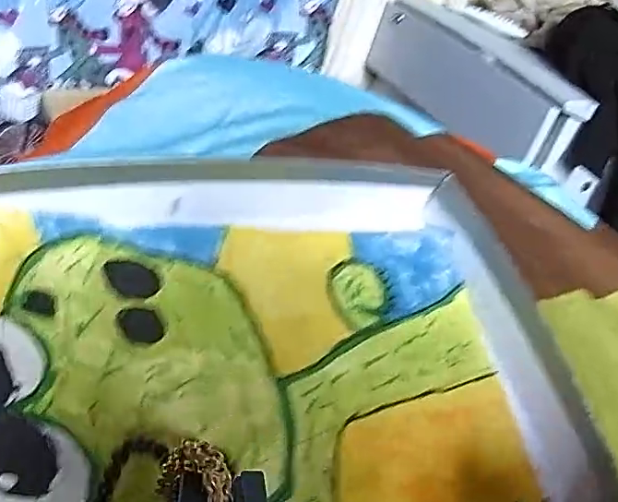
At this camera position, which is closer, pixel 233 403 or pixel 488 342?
pixel 233 403

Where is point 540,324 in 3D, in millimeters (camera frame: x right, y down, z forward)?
(118, 33, 269)

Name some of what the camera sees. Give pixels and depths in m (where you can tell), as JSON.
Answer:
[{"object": "dark beaded necklace", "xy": [197, 465]}, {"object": "shallow white tray", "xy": [516, 313], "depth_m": 0.278}]

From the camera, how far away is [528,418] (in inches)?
10.25

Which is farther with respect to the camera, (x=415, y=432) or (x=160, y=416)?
(x=415, y=432)

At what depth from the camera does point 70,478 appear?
0.530ft

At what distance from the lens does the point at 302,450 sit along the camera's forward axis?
204mm

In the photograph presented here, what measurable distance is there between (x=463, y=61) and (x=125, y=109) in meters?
0.54

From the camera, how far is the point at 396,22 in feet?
2.93

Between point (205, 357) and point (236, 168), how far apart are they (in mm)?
87

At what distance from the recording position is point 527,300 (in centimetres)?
27.6

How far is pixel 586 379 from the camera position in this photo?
0.972 feet

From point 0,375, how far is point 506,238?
1.022 feet

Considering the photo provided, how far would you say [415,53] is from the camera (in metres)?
0.85

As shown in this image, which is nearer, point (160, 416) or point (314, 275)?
point (160, 416)

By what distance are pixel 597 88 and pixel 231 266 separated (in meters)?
0.64

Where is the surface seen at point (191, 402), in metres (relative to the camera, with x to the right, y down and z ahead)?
(-0.043, 0.055, 0.199)

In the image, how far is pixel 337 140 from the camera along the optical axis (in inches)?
14.05
